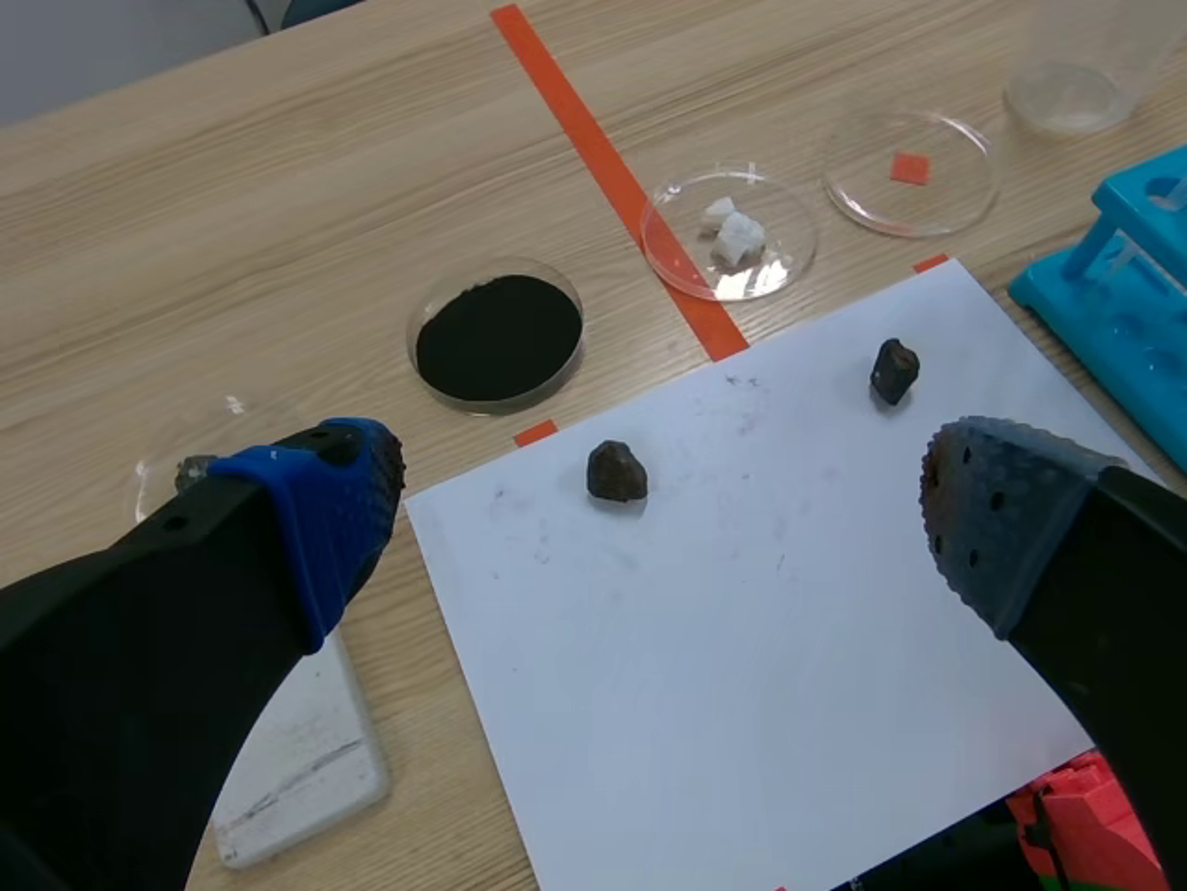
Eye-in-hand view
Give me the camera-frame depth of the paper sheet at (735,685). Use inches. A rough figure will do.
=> About 11 in
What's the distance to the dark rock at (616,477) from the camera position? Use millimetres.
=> About 314 mm
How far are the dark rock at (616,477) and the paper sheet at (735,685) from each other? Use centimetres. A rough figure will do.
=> About 10 cm
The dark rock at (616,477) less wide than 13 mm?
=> Nope
